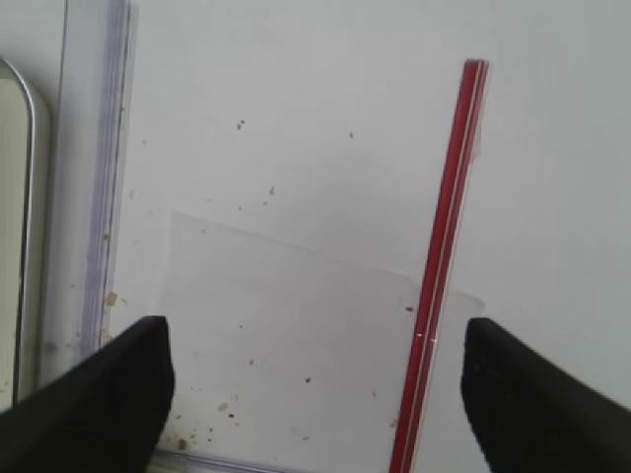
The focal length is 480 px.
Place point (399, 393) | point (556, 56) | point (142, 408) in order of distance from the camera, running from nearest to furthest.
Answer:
point (142, 408)
point (556, 56)
point (399, 393)

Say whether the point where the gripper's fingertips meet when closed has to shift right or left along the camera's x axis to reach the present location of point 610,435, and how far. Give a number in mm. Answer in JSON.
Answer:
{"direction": "right", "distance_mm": 43}

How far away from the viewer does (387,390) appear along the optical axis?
0.791ft

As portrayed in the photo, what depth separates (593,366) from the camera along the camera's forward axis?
0.234 metres

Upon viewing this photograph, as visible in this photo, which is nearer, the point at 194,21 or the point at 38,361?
the point at 194,21

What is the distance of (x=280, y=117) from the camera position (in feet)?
0.743

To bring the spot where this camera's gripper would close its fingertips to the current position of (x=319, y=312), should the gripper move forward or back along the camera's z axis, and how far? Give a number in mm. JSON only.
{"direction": "forward", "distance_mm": 119}

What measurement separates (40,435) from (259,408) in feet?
0.616

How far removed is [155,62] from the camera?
0.226m

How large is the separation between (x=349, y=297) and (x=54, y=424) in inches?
6.78

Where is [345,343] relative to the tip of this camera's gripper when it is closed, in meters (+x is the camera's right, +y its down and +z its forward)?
(0.014, 0.028, 0.120)

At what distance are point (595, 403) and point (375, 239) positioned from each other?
0.154m

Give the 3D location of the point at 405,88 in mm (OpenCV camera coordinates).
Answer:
(40, -61, 221)

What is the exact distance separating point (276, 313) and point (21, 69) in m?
0.168

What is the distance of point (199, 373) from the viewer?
0.245m

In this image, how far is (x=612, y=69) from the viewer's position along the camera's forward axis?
0.708 feet

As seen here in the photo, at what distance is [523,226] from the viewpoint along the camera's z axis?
22.7cm

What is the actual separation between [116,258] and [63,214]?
0.109ft

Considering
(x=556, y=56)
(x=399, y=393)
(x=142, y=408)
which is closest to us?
(x=142, y=408)

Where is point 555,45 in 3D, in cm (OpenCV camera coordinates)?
(10.5, -7.8, 21.6)

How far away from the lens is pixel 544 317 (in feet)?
0.761

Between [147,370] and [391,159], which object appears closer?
[147,370]

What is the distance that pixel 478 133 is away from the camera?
222 mm

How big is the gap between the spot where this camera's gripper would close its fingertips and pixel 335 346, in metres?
0.124

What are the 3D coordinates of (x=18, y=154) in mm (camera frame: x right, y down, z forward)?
(-144, -32, 234)

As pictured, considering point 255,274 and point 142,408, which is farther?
point 255,274

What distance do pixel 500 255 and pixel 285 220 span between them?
104 millimetres
